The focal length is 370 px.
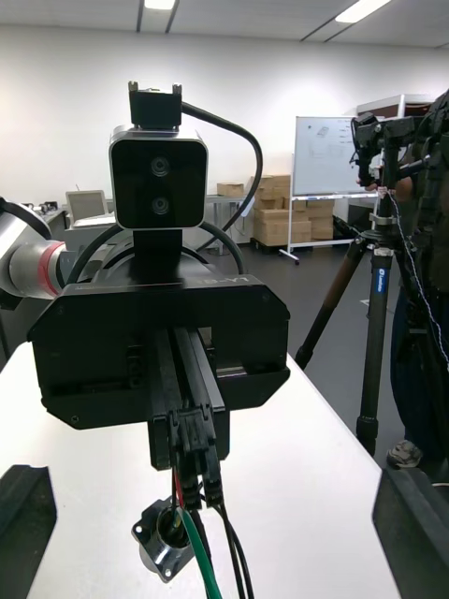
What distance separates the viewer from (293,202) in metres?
4.81

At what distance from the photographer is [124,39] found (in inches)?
167.59

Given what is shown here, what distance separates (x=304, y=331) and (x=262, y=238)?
2.61m

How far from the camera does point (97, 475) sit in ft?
1.94

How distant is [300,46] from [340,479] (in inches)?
217.58

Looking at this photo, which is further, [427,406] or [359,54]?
[359,54]

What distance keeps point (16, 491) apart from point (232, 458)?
23.21 inches

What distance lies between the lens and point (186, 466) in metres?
0.09

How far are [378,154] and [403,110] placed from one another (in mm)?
4655

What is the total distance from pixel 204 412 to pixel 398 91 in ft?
21.10

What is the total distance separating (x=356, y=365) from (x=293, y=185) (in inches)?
107.73

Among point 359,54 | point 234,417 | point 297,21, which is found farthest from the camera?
point 359,54

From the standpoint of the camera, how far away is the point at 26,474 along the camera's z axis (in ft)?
0.30

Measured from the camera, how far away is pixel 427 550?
0.240 ft

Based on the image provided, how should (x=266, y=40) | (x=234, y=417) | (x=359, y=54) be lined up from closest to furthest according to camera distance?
(x=234, y=417)
(x=266, y=40)
(x=359, y=54)

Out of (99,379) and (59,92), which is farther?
(59,92)

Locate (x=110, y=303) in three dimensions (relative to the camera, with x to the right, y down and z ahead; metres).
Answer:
(-0.045, 0.001, 0.152)

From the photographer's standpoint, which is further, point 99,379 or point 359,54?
point 359,54

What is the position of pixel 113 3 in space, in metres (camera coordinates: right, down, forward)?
(-1.064, -2.997, 3.663)

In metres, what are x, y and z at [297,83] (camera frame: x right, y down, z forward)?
(1.039, -2.865, 4.817)

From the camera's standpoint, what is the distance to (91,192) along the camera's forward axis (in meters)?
4.03

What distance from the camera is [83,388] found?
16.2cm

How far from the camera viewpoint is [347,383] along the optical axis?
2145 mm
